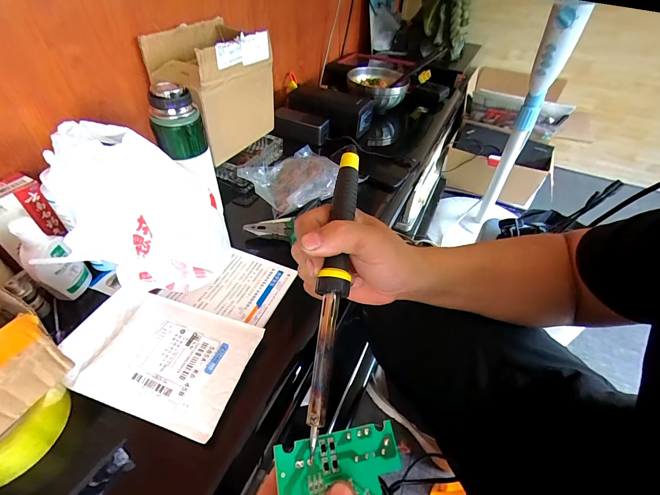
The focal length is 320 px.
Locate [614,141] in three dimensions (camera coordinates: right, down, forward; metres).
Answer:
(1.182, -0.442, 1.329)

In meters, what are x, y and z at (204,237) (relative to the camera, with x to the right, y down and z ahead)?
(-0.162, -0.012, 0.414)

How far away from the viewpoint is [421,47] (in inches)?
40.03

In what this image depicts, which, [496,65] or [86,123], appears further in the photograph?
[496,65]

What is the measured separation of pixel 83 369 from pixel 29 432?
74 mm

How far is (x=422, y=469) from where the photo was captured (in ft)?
2.145

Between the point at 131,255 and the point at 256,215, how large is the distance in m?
0.295

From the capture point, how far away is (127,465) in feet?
1.427

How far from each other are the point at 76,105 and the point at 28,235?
0.677ft

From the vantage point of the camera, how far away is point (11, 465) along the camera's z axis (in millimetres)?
278

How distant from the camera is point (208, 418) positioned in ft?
1.032

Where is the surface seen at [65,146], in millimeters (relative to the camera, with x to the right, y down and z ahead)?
(-280, -107, 338)

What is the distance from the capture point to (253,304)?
42.9 cm

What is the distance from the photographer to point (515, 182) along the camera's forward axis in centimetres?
111.8

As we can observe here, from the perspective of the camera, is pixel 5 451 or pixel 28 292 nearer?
pixel 5 451

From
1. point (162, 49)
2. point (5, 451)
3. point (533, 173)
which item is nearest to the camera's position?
point (5, 451)

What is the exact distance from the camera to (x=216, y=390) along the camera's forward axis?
0.331 metres

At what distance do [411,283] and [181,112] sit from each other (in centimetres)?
37.1

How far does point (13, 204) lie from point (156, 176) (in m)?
0.172

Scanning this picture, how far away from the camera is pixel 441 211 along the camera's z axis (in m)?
1.161

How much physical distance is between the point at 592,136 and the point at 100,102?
63.60 inches

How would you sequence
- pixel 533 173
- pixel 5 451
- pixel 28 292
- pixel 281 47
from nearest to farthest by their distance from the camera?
pixel 5 451 → pixel 28 292 → pixel 281 47 → pixel 533 173

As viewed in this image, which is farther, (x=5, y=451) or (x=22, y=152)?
(x=22, y=152)
